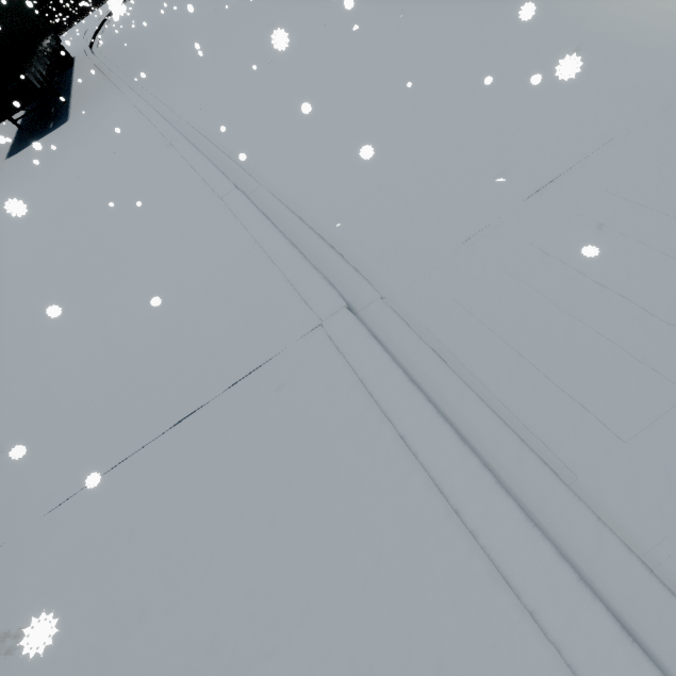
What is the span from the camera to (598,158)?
13.2 feet

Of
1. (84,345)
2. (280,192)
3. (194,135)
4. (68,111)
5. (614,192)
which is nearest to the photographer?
(614,192)

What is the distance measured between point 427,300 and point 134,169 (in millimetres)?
7917

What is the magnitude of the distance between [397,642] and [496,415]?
67.9 inches

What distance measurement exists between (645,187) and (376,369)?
138 inches

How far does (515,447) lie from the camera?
2.66 m

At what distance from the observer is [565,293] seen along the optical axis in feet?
10.8

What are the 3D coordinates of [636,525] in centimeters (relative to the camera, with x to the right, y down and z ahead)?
(198, 125, 226)

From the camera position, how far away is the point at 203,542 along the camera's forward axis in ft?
9.38

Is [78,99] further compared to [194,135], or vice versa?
[78,99]

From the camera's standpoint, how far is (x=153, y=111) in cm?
982

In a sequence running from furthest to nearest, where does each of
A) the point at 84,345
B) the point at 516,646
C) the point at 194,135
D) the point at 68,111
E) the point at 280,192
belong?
the point at 68,111, the point at 194,135, the point at 280,192, the point at 84,345, the point at 516,646

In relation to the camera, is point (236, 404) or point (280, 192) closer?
point (236, 404)

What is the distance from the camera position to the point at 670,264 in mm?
3102

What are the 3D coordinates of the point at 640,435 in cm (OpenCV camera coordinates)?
(223, 72, 251)

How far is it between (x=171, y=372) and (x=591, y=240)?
4.78m

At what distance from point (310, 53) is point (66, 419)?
10.2 m

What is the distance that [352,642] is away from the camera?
220 centimetres

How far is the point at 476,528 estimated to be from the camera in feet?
7.49

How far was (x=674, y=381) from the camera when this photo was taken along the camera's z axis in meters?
2.62

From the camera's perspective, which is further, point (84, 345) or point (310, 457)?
point (84, 345)

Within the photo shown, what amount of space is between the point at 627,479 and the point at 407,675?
1.96 meters

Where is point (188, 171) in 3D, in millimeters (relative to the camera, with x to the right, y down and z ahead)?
(-3010, -3352, 6889)
